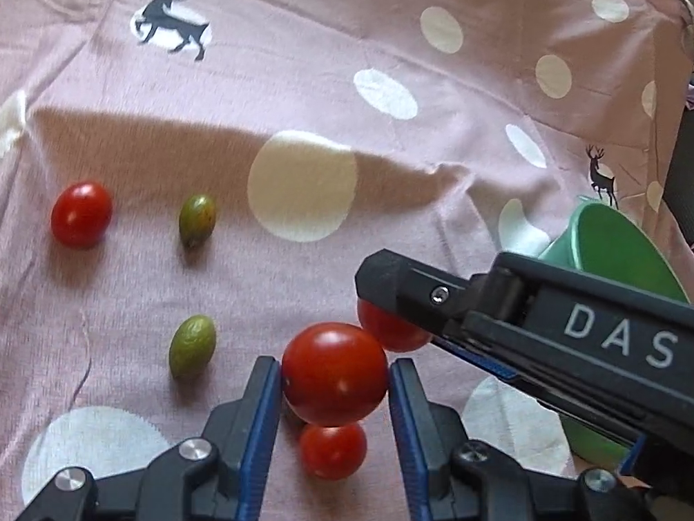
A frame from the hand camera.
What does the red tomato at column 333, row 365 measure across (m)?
I'd put it at 0.030 meters.
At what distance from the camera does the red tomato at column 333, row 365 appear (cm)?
11.0 centimeters from the camera.
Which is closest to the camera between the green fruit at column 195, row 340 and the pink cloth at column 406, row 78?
The nearer one is the green fruit.
